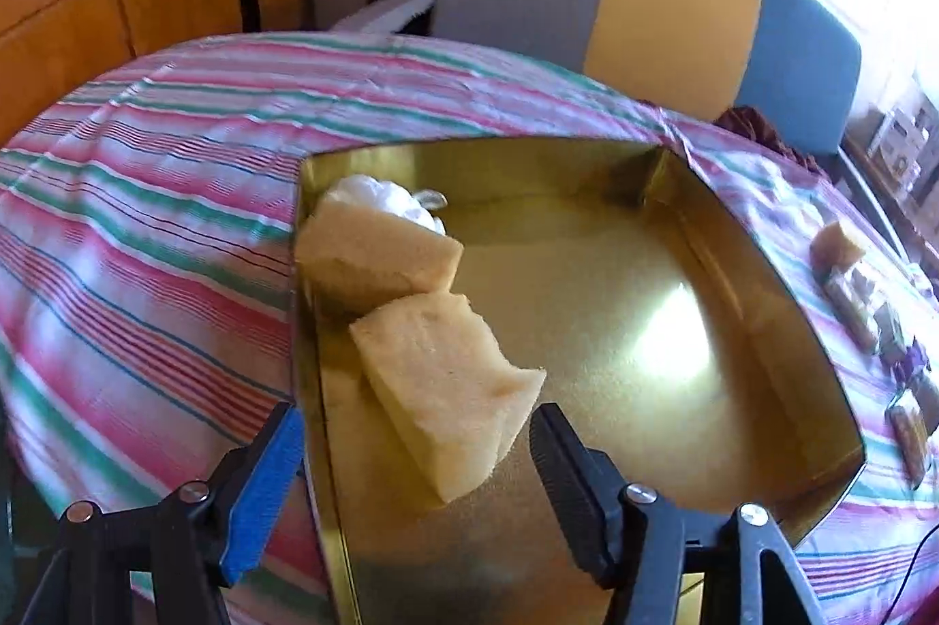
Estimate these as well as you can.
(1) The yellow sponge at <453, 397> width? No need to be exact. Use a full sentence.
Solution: The yellow sponge at <453, 397> measures 5 cm across.
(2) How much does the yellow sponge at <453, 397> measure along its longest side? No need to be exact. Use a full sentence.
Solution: The estimate for the length of the yellow sponge at <453, 397> is 8 cm.
